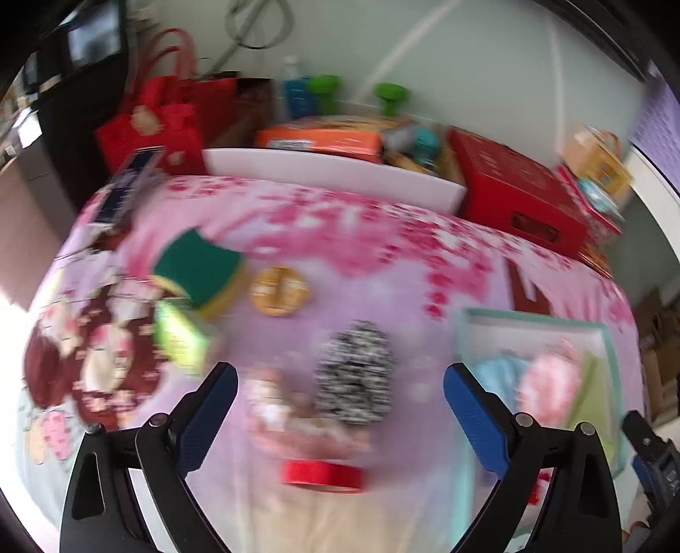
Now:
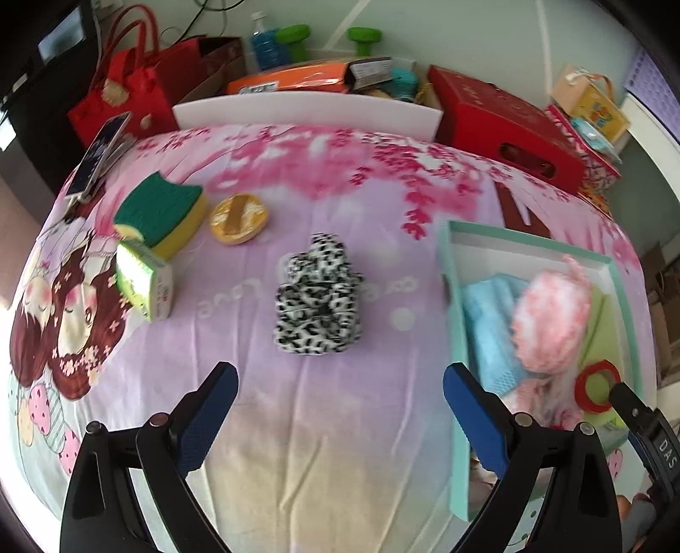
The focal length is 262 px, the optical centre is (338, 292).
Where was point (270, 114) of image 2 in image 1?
[304, 175]
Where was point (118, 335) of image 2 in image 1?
[154, 385]
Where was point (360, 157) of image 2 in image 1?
[388, 233]
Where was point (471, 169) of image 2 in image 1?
[485, 246]
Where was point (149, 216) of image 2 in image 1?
[192, 276]
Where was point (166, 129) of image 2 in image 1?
[197, 171]
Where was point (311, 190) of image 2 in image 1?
[345, 267]
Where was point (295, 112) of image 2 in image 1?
[327, 176]
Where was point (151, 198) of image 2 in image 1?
[193, 256]
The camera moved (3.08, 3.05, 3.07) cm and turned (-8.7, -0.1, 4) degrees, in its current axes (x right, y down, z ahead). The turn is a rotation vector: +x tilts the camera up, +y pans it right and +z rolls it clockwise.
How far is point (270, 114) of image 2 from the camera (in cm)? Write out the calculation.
Same point in image 1: (304, 175)
Lens distortion: too large to triangulate
Depth by eye ~ 29.9 cm
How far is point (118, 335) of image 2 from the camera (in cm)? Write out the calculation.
Same point in image 1: (154, 385)
Lens distortion: too large to triangulate
Depth by eye ~ 16.6 cm
